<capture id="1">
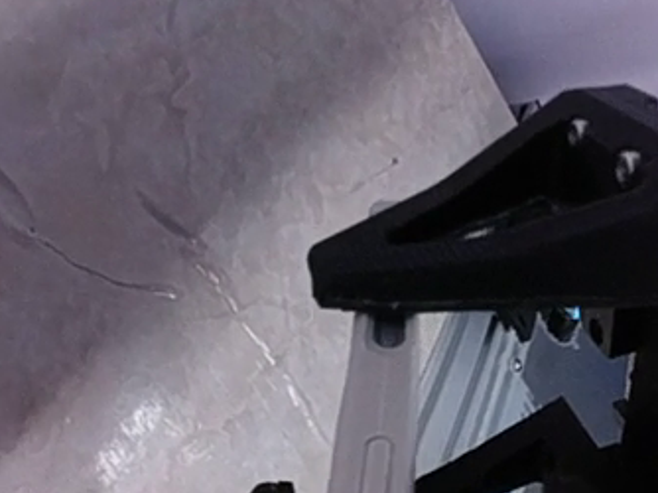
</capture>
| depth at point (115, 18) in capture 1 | 30 centimetres |
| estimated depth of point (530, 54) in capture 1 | 69 centimetres |
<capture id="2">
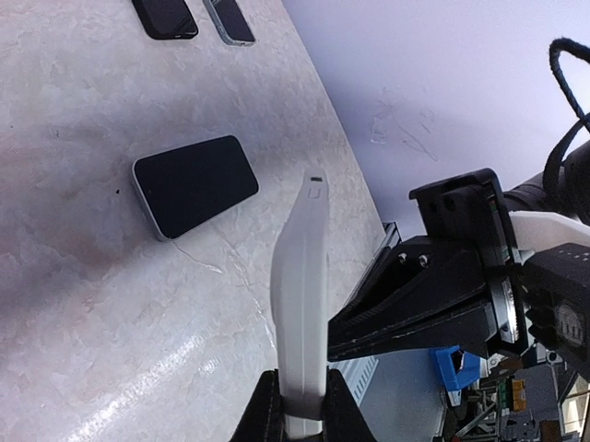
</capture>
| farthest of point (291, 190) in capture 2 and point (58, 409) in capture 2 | point (291, 190) in capture 2 |
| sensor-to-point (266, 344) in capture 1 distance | 32 centimetres |
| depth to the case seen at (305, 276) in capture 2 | 6 centimetres |
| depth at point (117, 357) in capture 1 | 25 centimetres |
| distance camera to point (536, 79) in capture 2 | 49 centimetres |
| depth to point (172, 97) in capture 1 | 31 centimetres |
